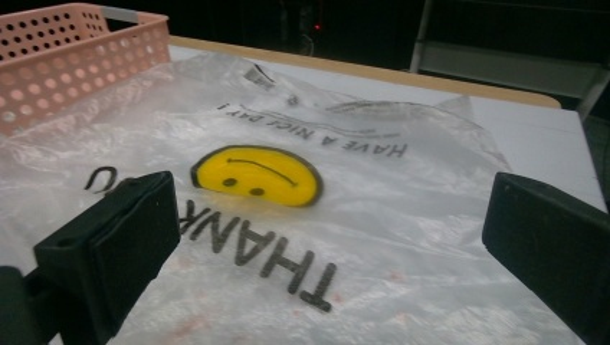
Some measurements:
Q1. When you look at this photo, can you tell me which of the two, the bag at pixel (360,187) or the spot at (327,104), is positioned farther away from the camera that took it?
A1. Probably the spot at (327,104).

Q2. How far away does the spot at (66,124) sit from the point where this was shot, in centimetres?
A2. 32.3 centimetres.

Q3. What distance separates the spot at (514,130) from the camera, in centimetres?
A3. Approximately 32.7 centimetres.

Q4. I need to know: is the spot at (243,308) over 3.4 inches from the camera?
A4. Yep

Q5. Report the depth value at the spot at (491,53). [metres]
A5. 1.403 metres.

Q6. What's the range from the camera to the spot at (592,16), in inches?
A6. I'd say 46.5 inches.

